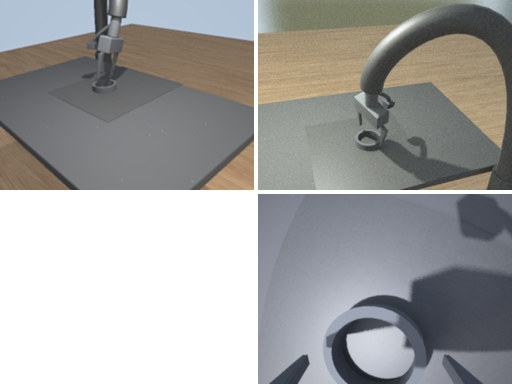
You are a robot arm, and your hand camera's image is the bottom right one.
Quick one: fingertip distance to the roll of tape at x=337, y=335?

Around 47 millimetres to the roll of tape at x=337, y=335.

